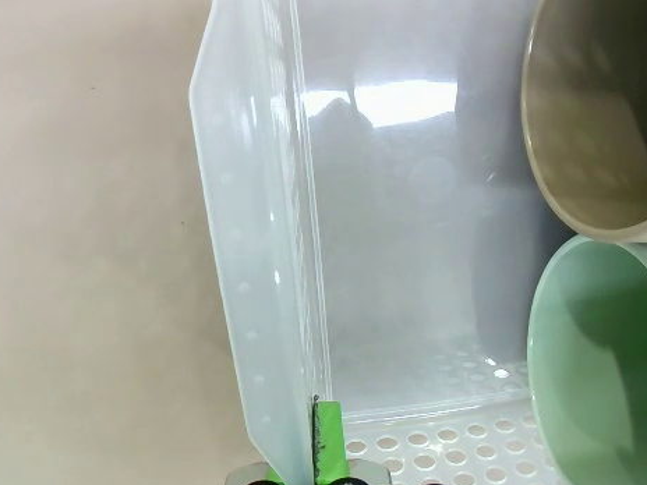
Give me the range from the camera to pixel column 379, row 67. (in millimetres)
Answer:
about 160 millimetres
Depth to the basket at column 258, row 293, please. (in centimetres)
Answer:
about 9 centimetres
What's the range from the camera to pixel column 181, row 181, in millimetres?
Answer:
about 157 millimetres
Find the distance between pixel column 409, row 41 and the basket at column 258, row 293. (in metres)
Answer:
about 0.11 metres
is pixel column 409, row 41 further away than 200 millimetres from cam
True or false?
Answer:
false
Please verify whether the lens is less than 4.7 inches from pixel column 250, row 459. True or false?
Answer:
false
